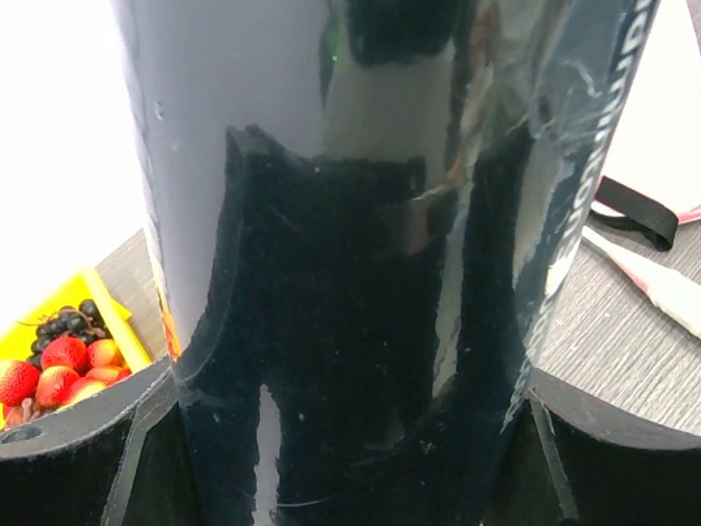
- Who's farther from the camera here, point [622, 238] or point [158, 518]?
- Point [622, 238]
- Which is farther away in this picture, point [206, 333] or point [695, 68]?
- Point [695, 68]
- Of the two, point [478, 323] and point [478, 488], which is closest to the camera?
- Point [478, 323]
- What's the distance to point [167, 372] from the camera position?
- 10.5 centimetres
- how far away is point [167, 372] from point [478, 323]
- 6.8 centimetres
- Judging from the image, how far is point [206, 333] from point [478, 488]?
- 5.6 centimetres
